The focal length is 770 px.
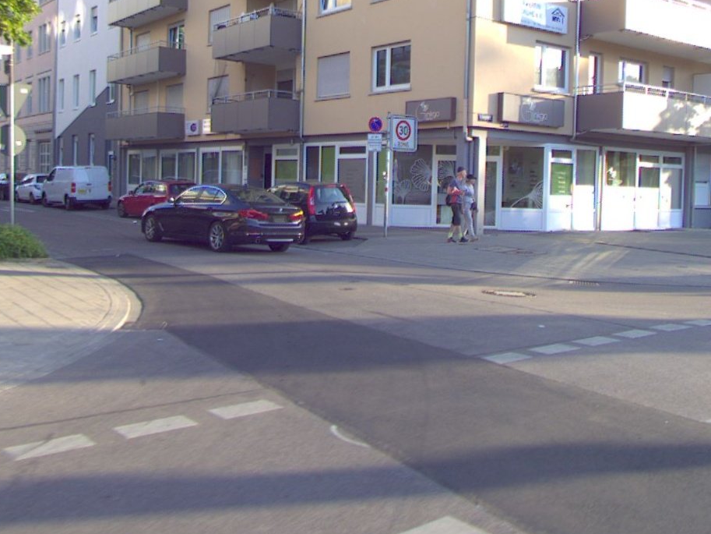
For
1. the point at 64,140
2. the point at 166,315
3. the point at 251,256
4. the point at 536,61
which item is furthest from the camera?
the point at 64,140

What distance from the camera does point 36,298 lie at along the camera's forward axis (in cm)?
961

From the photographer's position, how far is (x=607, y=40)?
2419cm

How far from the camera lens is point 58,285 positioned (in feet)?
35.8

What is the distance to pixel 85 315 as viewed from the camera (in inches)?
352

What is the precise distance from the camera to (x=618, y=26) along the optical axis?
75.8 feet

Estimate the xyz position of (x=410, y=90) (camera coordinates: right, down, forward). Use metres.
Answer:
(1.58, -5.00, 22.55)

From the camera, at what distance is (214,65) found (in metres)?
31.1

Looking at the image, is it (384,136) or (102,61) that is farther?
(102,61)

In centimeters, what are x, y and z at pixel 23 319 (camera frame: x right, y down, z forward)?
(-367, 56, 835)

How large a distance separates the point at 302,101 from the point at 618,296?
17.1 metres

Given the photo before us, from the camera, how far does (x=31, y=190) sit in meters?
36.9

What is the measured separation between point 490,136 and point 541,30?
10.7 feet

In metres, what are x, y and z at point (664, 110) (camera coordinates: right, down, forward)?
(9.13, -4.51, 23.52)

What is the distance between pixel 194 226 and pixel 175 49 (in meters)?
17.9

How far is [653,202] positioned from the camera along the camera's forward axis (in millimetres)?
26970

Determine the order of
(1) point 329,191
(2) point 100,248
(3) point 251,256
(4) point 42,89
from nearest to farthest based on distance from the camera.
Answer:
(3) point 251,256 → (2) point 100,248 → (1) point 329,191 → (4) point 42,89

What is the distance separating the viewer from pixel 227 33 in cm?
2773

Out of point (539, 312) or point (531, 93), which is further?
point (531, 93)

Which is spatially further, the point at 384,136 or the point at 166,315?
the point at 384,136

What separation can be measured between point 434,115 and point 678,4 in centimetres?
858

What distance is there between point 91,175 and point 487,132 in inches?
728

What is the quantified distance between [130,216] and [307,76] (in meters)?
8.07
